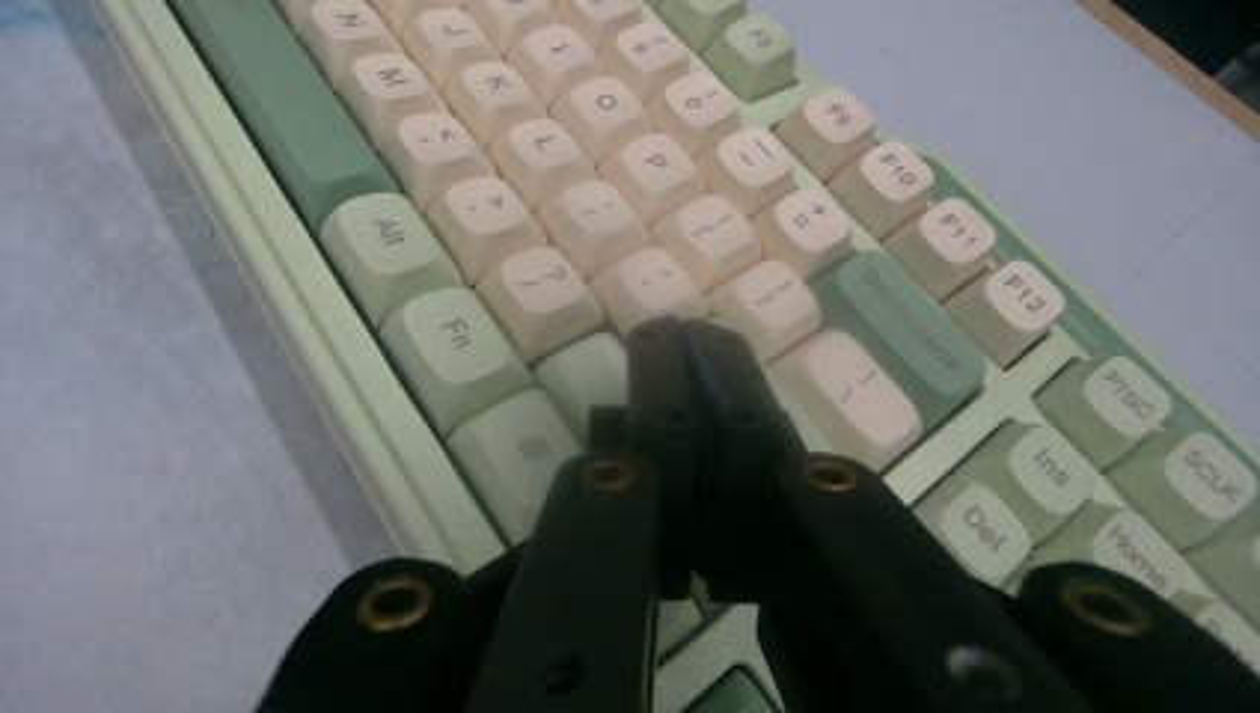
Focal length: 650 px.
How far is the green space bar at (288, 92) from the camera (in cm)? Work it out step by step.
Actual size ≈ 1.7 cm
Edges: (244, 121), (319, 73)
Apparent size = √((319 − 244)² + (121 − 73)²) = 89 px
Distance = focal length × actual size / apparent size = 650 × 1.7 / 89 = 12.4 cm
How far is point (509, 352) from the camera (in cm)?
10.7
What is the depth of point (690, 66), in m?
0.157
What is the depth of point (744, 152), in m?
0.139
